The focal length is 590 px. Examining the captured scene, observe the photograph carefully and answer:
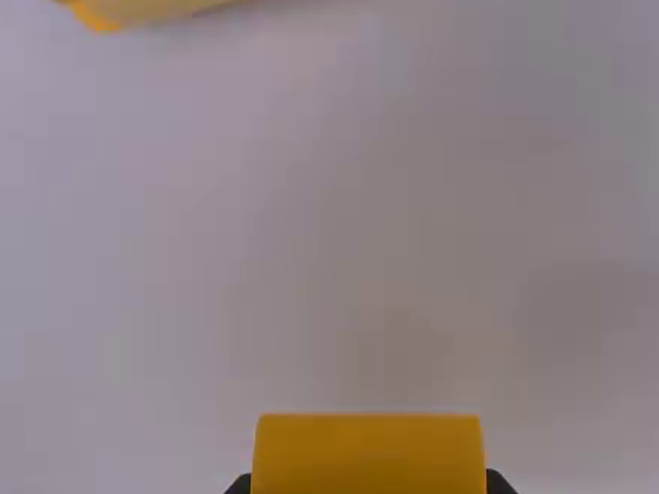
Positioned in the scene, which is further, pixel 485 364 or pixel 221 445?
pixel 221 445

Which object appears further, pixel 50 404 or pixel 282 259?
pixel 50 404

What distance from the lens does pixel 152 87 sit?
0.394ft

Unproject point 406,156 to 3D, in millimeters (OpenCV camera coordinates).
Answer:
(15, -18, 119)

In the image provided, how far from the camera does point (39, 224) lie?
13.6 cm

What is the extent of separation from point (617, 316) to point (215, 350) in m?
0.09

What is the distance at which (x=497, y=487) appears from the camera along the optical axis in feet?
0.26

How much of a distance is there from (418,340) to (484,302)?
0.70 inches

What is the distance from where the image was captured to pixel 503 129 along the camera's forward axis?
114 mm

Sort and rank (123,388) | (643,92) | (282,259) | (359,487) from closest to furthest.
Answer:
1. (359,487)
2. (643,92)
3. (282,259)
4. (123,388)

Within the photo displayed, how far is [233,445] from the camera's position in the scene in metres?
0.16

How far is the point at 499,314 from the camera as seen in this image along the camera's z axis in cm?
13.0

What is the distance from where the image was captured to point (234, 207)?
12.8cm

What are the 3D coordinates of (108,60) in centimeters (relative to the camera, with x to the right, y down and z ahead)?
(-4.3, -3.6, 11.9)

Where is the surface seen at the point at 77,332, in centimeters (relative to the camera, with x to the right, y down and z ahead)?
(-6.2, 2.1, 14.8)

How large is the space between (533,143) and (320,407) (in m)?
0.08

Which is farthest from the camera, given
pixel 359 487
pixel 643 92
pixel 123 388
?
pixel 123 388

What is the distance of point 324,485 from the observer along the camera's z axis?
0.08 metres

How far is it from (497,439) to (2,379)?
0.13m

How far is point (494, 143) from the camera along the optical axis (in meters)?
0.12

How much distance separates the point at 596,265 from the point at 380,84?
59mm

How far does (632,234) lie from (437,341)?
0.05 metres
